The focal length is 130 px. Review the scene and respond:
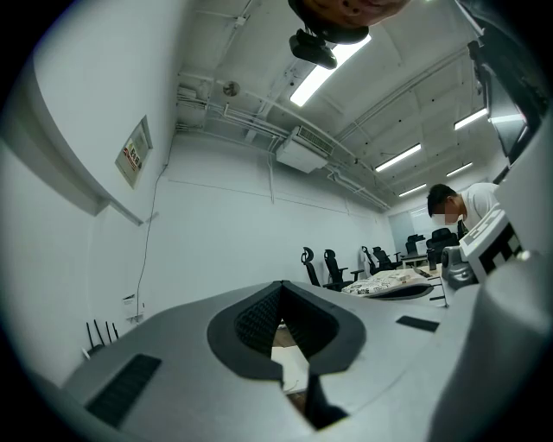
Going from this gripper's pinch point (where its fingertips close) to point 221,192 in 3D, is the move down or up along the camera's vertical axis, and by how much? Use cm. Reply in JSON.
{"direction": "up", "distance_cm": 42.0}

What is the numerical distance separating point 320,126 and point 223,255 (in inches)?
105.21

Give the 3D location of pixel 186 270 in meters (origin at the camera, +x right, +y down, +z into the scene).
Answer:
(-1.037, 0.584, 1.236)

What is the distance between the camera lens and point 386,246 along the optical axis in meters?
4.470

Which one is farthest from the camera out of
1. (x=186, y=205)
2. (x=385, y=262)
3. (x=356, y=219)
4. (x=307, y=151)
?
(x=356, y=219)

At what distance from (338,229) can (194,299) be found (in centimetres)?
295.6

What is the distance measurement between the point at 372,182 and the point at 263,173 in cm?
418.2

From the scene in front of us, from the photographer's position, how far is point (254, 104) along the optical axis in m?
1.502

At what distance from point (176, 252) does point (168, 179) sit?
935mm

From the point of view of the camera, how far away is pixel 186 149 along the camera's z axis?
1547mm

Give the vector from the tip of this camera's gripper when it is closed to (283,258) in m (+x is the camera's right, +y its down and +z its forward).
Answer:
(0.081, 0.551, 1.827)

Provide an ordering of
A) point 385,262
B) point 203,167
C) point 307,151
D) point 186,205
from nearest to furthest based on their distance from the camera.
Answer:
1. point 186,205
2. point 203,167
3. point 307,151
4. point 385,262

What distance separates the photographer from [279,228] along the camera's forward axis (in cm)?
204.8

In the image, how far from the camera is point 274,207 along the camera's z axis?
210.7 centimetres

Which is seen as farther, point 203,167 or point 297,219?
point 297,219

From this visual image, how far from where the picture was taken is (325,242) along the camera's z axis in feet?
8.240

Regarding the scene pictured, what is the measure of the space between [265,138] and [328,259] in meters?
2.434

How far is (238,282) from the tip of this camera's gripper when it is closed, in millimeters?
1664

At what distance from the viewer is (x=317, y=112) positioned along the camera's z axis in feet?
5.847

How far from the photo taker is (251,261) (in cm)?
167.2

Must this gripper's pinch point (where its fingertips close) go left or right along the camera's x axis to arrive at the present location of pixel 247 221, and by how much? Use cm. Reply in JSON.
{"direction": "left", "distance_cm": 43.7}

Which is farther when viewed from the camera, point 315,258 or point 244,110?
point 315,258

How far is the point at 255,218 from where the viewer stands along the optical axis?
1.876 metres

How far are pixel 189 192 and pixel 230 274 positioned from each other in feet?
3.808

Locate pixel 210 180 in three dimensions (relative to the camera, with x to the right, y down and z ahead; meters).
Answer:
(-0.944, -0.537, 1.660)

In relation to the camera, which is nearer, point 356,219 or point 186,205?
point 186,205

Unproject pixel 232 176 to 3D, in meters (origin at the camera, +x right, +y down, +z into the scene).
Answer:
(-0.683, -0.647, 1.858)
